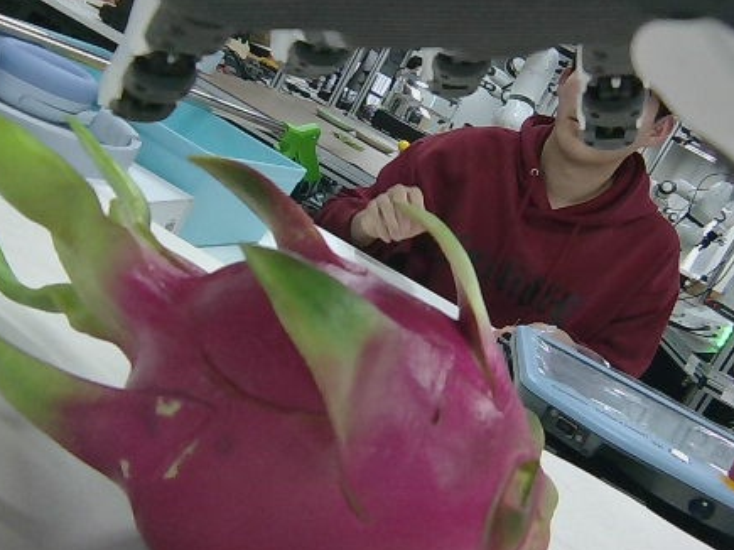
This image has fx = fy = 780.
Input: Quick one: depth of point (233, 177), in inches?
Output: 9.4 in
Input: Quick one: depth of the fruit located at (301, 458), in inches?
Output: 7.1 in
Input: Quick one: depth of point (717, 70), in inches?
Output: 3.2 in
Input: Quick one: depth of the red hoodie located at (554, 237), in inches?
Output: 47.9 in
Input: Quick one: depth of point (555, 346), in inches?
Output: 29.0 in
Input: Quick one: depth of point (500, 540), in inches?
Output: 7.8 in
